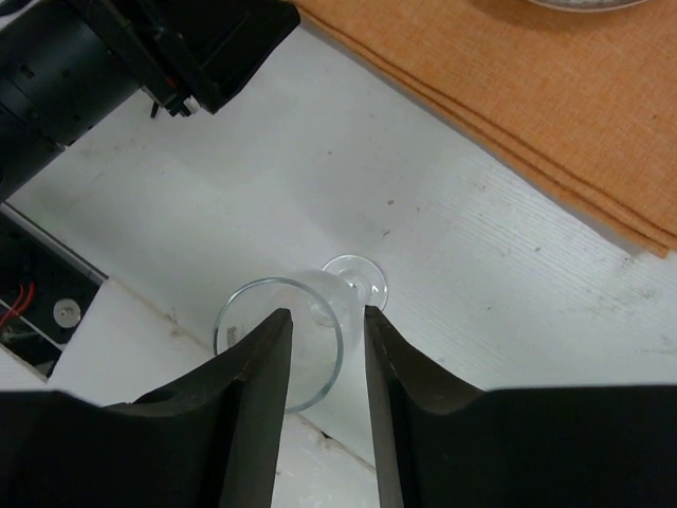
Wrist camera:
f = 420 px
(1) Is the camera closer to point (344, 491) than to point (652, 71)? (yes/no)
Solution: No.
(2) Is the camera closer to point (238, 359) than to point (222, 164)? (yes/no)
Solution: Yes.
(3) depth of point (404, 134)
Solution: From where the picture was taken, point (404, 134) is about 364 millimeters away.
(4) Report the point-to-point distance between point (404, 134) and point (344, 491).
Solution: A straight line from point (404, 134) to point (344, 491) would be 322 millimeters long.
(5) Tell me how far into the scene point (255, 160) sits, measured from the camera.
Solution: Point (255, 160) appears at a camera distance of 383 millimeters.
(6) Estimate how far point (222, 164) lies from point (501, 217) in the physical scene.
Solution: The vector from point (501, 217) to point (222, 164) has a length of 254 millimeters.
